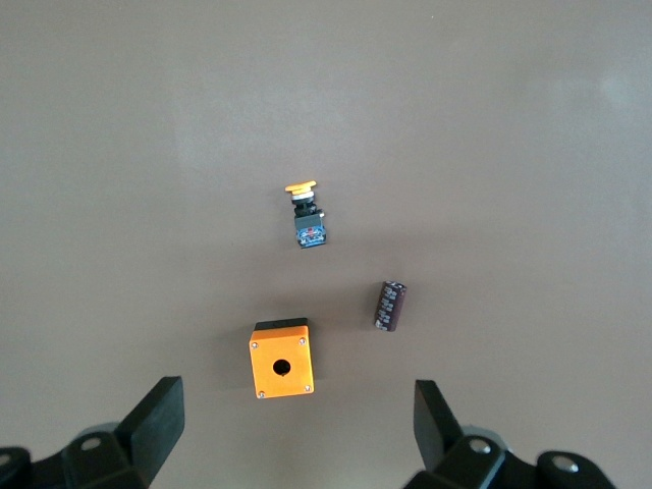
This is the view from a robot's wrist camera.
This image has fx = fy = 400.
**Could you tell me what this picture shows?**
Two dark gripper fingers reach in over a plain grey surface where a yellow-topped button, a dark cylinder and an orange box with a round hole lie apart.

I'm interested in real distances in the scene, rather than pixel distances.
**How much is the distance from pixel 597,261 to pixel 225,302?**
20.4 inches

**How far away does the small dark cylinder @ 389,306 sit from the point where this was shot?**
20.3 inches

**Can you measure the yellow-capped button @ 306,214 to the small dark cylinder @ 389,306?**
6.4 inches

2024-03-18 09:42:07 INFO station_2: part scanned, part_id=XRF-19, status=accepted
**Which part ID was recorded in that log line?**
The recorded part ID was XRF-19.

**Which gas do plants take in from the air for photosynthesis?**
Carbon dioxide

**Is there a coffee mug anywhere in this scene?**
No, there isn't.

